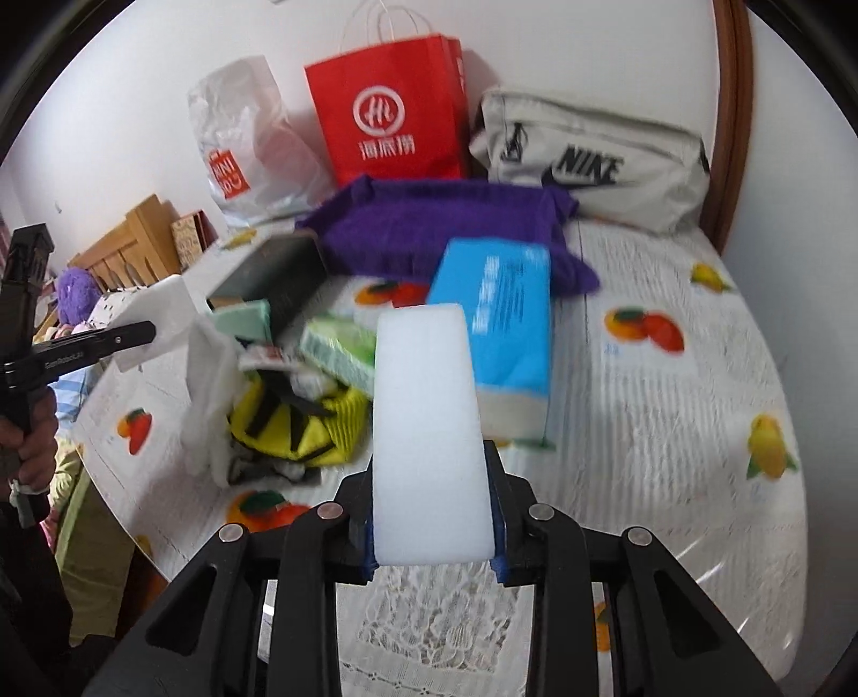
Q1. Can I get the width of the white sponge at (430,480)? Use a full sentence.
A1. From the image, the width of the white sponge at (430,480) is estimated at 3.1 centimeters.

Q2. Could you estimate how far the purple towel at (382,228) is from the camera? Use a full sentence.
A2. In camera coordinates, the purple towel at (382,228) has a depth of 42.1 centimeters.

